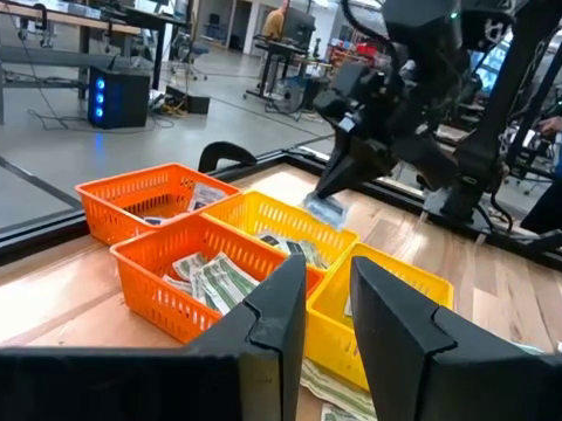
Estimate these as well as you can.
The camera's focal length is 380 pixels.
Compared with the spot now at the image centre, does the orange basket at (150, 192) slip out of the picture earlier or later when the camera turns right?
Earlier.
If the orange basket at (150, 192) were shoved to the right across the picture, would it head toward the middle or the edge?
The middle.
